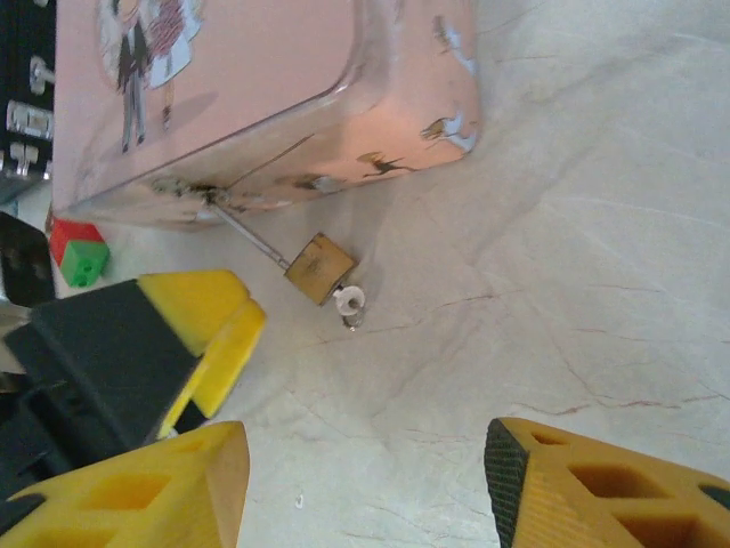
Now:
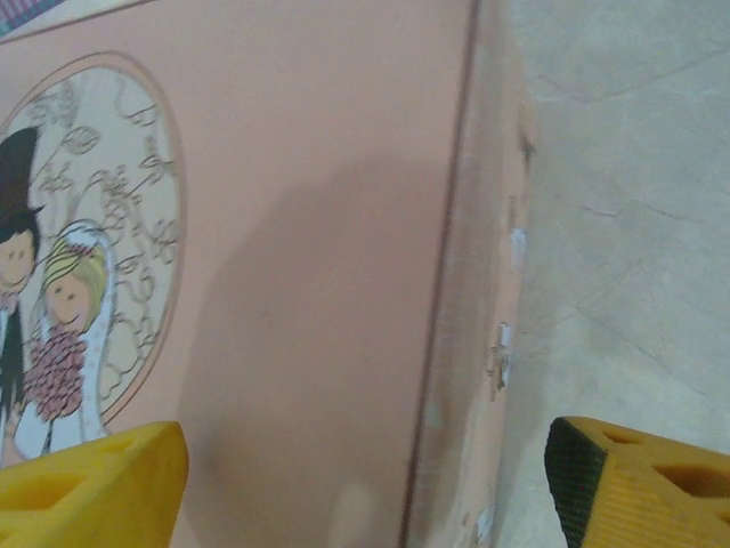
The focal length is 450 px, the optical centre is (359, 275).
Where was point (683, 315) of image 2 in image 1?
out of view
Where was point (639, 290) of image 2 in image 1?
out of view
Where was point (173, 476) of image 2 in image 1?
on the gripper
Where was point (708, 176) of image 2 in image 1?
out of view
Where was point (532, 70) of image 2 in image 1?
out of view
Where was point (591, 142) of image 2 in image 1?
out of view
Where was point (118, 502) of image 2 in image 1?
on the gripper
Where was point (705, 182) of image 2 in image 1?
out of view
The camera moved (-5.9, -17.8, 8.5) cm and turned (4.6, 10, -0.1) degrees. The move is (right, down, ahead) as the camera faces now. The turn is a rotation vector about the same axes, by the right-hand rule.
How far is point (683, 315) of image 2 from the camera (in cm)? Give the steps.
In image 1: out of view, so can't triangulate
Depth by eye ≈ 13.0 cm
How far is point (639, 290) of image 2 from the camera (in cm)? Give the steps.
In image 1: out of view, so can't triangulate
Depth by eye ≈ 13.6 cm
